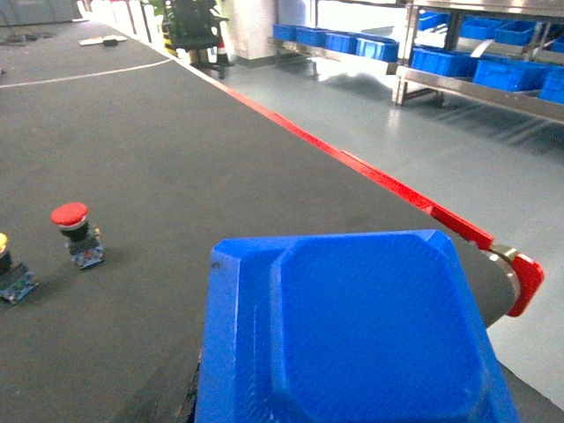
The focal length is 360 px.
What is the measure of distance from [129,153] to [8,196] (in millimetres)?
221

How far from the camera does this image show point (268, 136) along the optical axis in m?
0.786

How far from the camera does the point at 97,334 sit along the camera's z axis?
1.203ft

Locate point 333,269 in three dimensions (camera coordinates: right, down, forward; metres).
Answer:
(0.008, 0.009, 0.065)

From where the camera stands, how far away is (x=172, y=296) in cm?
40.7

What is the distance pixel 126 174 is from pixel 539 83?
2.798m

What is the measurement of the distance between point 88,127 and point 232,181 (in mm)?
470

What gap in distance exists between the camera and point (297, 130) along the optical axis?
80.5cm

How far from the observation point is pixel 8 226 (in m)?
0.524

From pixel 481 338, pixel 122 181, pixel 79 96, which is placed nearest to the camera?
pixel 481 338

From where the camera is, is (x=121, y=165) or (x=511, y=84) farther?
(x=511, y=84)

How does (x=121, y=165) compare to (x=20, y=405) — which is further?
(x=121, y=165)

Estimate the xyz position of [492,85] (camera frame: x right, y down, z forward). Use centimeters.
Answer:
(141.7, -95.7, 248.0)

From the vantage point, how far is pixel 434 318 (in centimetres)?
6.2

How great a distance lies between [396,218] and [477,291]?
5.91 inches

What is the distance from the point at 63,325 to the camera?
1.235ft

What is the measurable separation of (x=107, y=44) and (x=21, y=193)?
139.0cm

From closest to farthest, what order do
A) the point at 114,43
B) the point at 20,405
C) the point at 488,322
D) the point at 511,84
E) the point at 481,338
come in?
the point at 481,338, the point at 20,405, the point at 488,322, the point at 114,43, the point at 511,84

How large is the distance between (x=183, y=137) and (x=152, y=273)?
0.438 m

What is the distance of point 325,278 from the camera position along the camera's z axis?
6.4cm

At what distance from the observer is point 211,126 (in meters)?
0.841

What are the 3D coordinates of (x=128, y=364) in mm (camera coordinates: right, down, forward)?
(-155, 138, 339)

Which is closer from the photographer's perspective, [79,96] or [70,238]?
[70,238]
